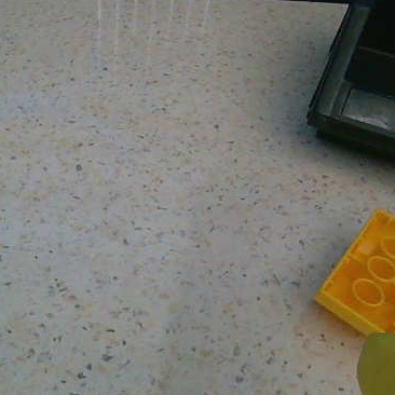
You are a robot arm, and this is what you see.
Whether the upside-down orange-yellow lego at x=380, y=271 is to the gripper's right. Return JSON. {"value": true}
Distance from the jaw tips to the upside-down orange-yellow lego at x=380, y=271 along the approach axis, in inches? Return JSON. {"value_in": 3.4}
